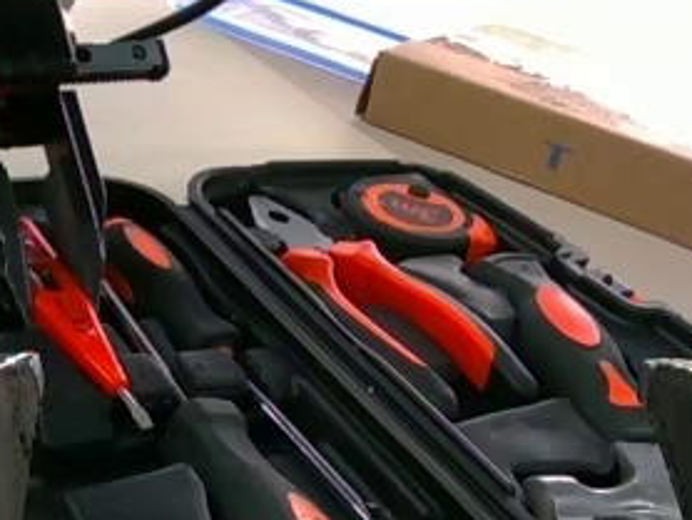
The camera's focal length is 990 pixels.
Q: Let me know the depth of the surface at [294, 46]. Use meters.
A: Maybe 0.71 meters.
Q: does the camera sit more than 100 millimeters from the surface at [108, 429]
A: Yes
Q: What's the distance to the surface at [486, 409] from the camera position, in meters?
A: Roughly 0.32 meters.
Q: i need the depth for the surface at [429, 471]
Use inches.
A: I'd say 10 inches.
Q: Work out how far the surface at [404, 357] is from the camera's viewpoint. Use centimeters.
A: I'd estimate 31 centimeters.
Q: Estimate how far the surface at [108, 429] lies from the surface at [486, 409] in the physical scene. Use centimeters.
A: Roughly 13 centimeters.
